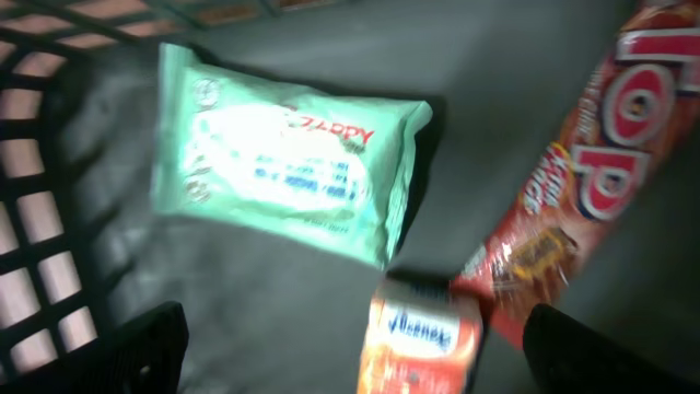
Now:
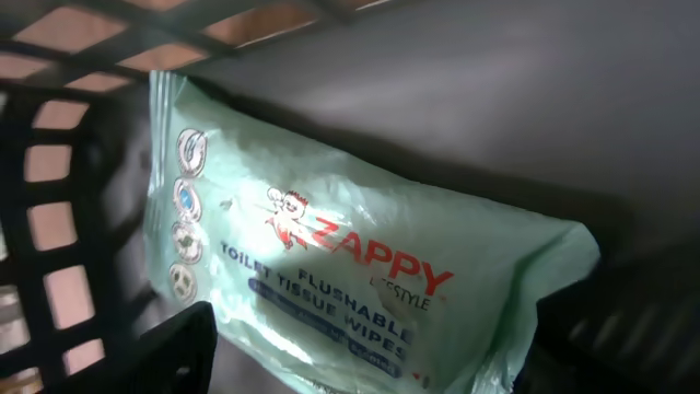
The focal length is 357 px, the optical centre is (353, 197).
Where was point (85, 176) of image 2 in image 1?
[46, 119]
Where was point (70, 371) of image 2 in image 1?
[50, 274]
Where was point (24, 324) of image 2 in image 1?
[11, 233]
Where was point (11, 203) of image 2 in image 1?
out of view
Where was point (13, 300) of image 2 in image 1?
out of view
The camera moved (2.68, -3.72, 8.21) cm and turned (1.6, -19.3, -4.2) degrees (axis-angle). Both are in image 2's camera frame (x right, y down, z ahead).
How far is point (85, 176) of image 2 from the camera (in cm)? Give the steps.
Same point in image 1: (46, 119)
Lens distortion: small
Without the rotation = (46, 119) rotated by (-1.6, 19.3, 4.2) degrees = (219, 129)
Parallax in x = 219 − 85 = 134 px
Pixels from centre = 219 − 353 = -134 px
Depth = (focal length × move right − pixels from centre × move ahead) / parallax = (357 × 2.68 − (-134) × 8.21) / 134 = (956.76 − (-1100.14)) / 134 = 2056.9 / 134 = 15.4 cm
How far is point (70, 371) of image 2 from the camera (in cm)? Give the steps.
Same point in image 1: (50, 274)
Lens distortion: small
Without the rotation = (50, 274) rotated by (-1.6, 19.3, 4.2) degrees = (211, 255)
Parallax in x = 211 − 70 = 141 px
Pixels from centre = 211 − 353 = -142 px
Depth = (focal length × move right − pixels from centre × move ahead) / parallax = (357 × 2.68 − (-142) × 8.21) / 141 = (956.76 − (-1165.82)) / 141 = 2122.58 / 141 = 15.1 cm
